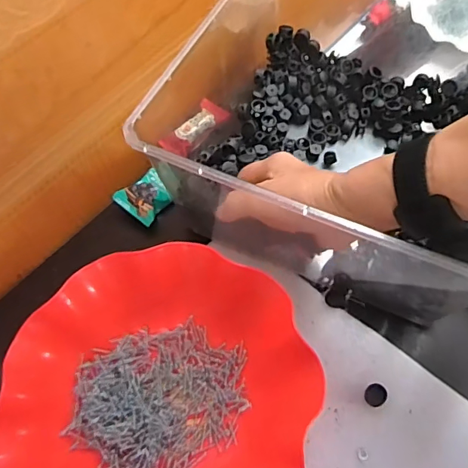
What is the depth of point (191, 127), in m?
0.516
